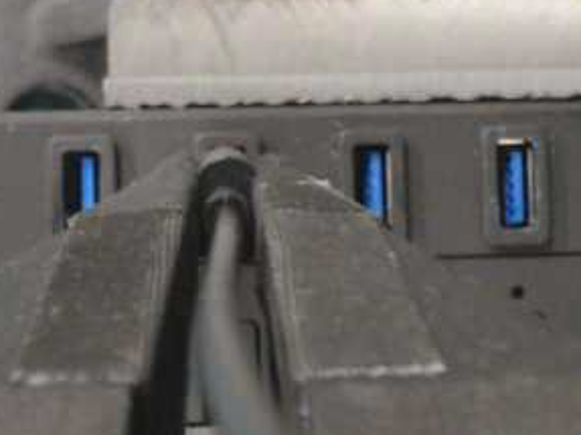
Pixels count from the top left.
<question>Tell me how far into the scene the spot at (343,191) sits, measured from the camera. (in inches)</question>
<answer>Approximately 7.4 inches.</answer>
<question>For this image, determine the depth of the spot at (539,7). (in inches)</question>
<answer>7.7 inches.</answer>
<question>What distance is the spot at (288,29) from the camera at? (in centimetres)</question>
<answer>It's 19.2 centimetres away.</answer>
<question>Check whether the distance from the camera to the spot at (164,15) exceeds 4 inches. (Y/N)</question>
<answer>Y</answer>
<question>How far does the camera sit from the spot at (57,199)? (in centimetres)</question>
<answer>It's 18.6 centimetres away.</answer>
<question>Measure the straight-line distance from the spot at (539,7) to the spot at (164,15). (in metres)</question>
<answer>roughly 0.055 metres</answer>
